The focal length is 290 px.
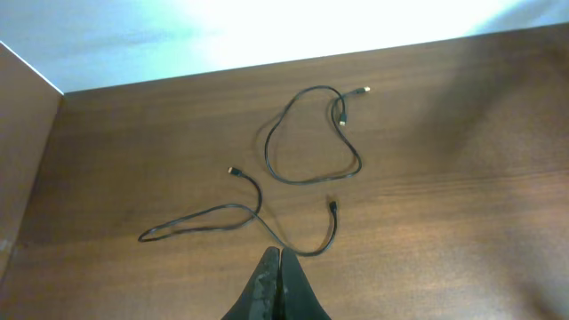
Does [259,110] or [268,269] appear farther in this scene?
[259,110]

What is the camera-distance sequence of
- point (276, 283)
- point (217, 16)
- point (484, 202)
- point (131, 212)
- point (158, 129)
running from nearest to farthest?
point (276, 283) → point (484, 202) → point (131, 212) → point (217, 16) → point (158, 129)

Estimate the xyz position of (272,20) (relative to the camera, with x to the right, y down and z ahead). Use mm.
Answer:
(-30, -328, 676)

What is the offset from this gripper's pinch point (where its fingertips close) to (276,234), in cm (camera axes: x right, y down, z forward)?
(-1.7, 11.0, 47.0)

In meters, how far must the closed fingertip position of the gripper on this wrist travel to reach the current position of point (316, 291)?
0.465

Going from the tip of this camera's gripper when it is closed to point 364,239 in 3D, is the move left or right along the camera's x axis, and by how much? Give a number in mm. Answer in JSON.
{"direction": "right", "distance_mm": 151}

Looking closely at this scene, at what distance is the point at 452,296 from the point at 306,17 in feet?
2.125

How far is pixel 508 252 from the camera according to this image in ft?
1.702

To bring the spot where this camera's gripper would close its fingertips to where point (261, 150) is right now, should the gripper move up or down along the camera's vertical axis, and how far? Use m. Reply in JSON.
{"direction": "up", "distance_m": 0.056}

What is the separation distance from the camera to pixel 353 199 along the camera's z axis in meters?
0.588

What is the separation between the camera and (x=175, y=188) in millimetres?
628

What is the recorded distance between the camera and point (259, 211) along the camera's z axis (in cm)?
59.1

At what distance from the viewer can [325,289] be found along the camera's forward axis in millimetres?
512

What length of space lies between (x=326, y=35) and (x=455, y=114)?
1.197 feet

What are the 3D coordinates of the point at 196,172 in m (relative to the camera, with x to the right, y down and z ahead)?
(-0.199, 0.025, 0.643)

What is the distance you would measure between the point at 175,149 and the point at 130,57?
0.269 meters

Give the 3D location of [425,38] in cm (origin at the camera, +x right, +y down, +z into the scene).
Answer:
(37.9, -33.0, 77.6)

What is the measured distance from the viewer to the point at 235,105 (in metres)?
0.725

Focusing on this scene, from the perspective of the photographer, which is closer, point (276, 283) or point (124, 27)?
point (276, 283)

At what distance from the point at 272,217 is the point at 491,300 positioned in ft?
1.335

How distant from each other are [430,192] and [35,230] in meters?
0.829

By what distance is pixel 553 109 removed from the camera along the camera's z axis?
0.656 m

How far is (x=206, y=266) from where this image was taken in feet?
1.791

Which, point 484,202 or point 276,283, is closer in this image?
point 276,283

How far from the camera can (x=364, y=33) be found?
0.737 meters

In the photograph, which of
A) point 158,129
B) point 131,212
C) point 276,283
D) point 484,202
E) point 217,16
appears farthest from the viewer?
point 158,129

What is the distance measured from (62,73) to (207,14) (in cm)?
41.9
